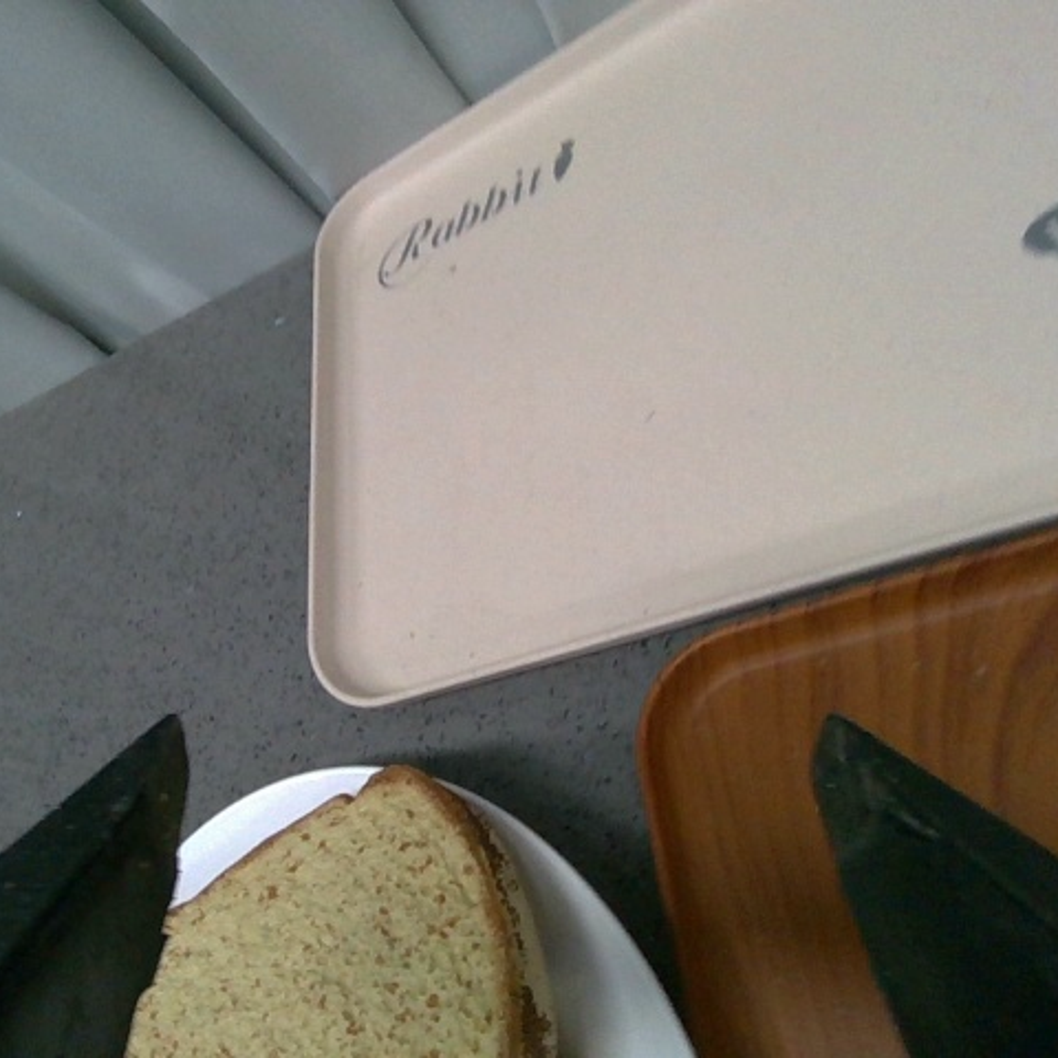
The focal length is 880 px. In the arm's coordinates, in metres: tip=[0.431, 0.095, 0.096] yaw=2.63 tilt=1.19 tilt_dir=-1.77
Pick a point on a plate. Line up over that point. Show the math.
Plate: pixel (613, 1008)
Where the gripper would land: (839, 914)
Error right in the image ~ -0.045 m
Error up in the image ~ -0.020 m
Image right, in the arm's axes = (cos(yaw), sin(yaw)) = (cos(2.63), sin(2.63)) = (-0.872, 0.490)
Image up, in the arm's axes = (-sin(yaw), cos(yaw)) = (-0.490, -0.872)
Move = error right * image right + error up * image up = -0.045 * (-0.872, 0.490) + (-0.020) * (-0.490, -0.872) = (0.049, -0.005) m
New position = tip + move = (0.431, 0.095) + (0.049, -0.005) = (0.480, 0.090) m
Length of the move = sqrt(0.049**2 + (-0.005)**2) = 0.049 m
Lined up to begin with (within 0.02 m)? 0.049 >= 0.02, so no
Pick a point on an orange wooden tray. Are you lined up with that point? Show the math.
Orange wooden tray: pixel (975, 660)
Where the gripper would land: (839, 914)
Error right in the image ~ 0.043 m
Error up in the image ~ 0.052 m
Image right, in the arm's axes = (cos(yaw), sin(yaw)) = (cos(2.63), sin(2.63)) = (-0.872, 0.490)
Image up, in the arm's axes = (-sin(yaw), cos(yaw)) = (-0.490, -0.872)
Move = error right * image right + error up * image up = 0.043 * (-0.872, 0.490) + 0.052 * (-0.490, -0.872) = (-0.063, -0.024) m
New position = tip + move = (0.431, 0.095) + (-0.063, -0.024) = (0.368, 0.071) m
Length of the move = sqrt((-0.063)**2 + (-0.024)**2) = 0.067 m
Lined up (within 0.02 m)? 0.067 >= 0.02, so no
